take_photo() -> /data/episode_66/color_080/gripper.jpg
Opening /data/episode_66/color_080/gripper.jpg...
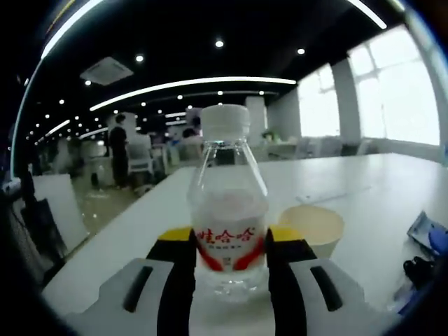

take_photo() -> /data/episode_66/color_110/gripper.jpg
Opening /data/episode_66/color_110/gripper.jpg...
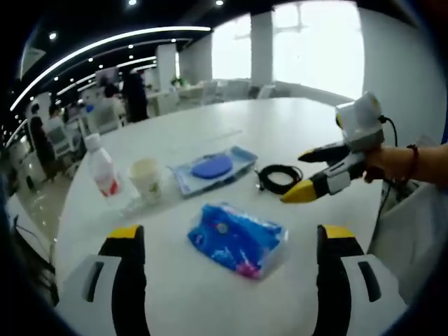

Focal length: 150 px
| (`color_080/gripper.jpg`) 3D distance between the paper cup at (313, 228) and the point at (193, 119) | 314.9 cm |
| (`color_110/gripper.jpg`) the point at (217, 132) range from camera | 60.6 cm |
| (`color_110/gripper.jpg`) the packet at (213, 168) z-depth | 37.0 cm |
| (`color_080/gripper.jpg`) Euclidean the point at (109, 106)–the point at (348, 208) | 597.7 cm |
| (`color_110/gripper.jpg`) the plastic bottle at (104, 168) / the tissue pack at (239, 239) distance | 25.1 cm |
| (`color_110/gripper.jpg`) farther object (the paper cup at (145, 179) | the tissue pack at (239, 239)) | the paper cup |
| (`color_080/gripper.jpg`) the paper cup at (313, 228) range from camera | 11.5 cm |
